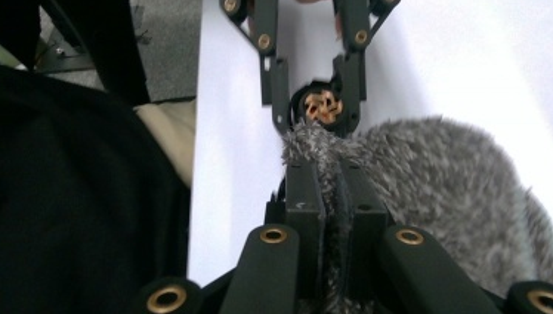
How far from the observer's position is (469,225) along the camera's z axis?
8.8 centimetres

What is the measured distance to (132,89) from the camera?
515 millimetres

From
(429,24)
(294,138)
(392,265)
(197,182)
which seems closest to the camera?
(392,265)

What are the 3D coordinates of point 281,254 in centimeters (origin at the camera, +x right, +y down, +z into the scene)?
(0.1, 1.9, 6.3)

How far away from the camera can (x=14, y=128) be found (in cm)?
24.3

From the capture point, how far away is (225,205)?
194 mm

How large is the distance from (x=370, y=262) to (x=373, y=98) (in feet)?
0.570

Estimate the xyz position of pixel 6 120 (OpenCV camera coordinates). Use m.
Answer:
(-0.198, -0.027, 0.243)

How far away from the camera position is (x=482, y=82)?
0.737ft

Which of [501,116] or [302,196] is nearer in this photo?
[302,196]

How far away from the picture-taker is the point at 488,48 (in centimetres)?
24.0

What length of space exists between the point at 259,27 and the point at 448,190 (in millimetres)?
109

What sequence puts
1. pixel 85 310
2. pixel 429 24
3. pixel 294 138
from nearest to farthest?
pixel 294 138, pixel 85 310, pixel 429 24

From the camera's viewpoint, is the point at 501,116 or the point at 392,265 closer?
the point at 392,265

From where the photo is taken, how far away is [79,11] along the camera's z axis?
0.394 meters

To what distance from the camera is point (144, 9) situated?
4.577ft

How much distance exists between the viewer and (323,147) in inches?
3.98

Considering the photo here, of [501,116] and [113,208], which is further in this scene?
[113,208]

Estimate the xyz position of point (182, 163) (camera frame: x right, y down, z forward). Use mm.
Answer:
(-94, 7, 326)

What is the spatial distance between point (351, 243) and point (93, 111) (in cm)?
33.2

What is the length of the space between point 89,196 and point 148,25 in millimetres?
1283

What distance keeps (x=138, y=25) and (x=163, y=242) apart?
1321 mm
